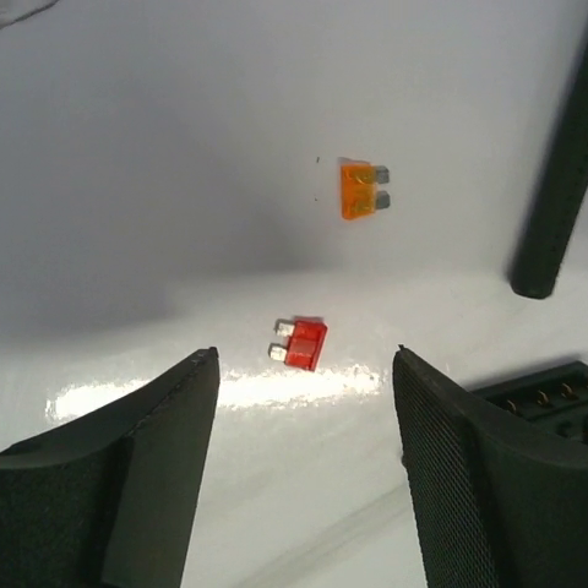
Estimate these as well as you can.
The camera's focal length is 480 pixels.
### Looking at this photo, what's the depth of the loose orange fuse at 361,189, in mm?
173

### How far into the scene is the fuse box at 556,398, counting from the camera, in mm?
223

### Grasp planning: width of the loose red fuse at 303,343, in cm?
1.8

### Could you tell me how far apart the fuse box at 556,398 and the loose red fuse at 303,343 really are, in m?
0.128

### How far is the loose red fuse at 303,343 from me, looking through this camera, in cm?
18.3

